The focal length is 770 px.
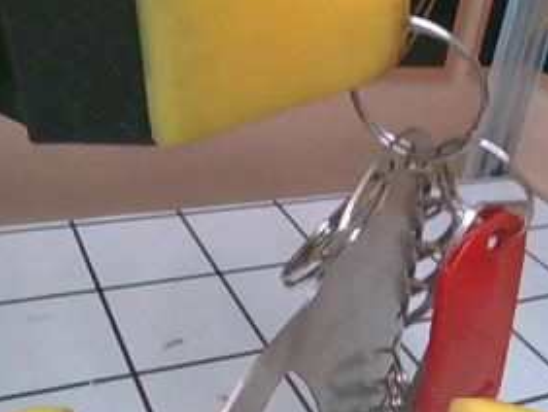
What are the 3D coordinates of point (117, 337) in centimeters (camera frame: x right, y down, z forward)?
(-11.2, 9.3, 54.9)

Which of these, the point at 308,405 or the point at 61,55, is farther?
the point at 308,405

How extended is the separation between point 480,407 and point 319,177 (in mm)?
769

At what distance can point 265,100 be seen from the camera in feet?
0.38

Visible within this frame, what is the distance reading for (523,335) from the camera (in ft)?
2.03

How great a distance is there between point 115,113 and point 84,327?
0.46 m

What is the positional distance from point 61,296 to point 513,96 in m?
0.58

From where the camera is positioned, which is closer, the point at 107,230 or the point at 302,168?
the point at 107,230

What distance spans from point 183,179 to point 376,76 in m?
0.68

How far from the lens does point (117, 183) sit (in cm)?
75.5

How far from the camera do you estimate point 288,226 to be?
724 mm

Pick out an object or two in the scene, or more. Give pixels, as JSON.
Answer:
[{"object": "red-headed key", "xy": [475, 319]}, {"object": "keyring", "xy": [420, 76]}]

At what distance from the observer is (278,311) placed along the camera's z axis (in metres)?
0.60

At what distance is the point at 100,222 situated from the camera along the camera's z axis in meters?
0.68

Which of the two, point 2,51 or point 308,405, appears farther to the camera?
point 308,405

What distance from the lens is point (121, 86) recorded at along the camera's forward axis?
0.380ft

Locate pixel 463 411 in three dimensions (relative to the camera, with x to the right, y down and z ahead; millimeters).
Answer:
(21, 23, 88)

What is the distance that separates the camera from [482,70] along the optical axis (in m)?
0.90
